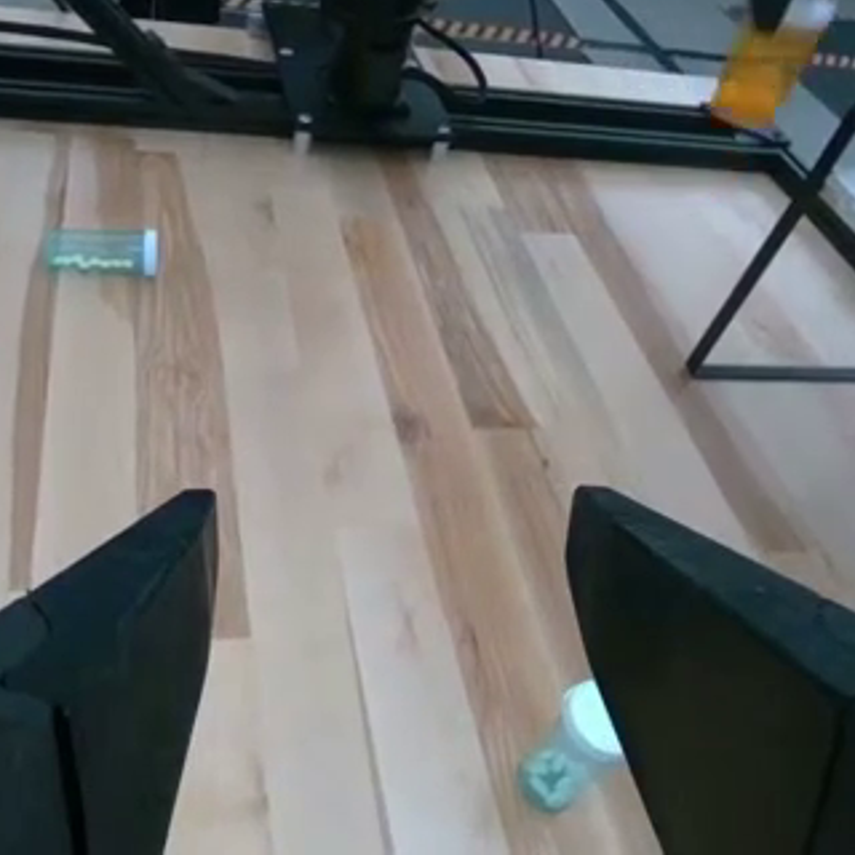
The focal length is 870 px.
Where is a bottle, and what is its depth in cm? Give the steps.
Position in the image: (770, 54)
Opposite edges: (739, 40), (801, 71)
Size in the image = sqrt((801 - 739)^2 + (71 - 40)^2) = 69 px
Physical size: about 3.9 cm
Distance = focal length * physical size / size in the image = 870 * 3.9 / 69 = 49.2 cm
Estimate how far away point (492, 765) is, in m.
0.339
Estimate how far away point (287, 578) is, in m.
0.383
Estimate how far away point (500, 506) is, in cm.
43.3
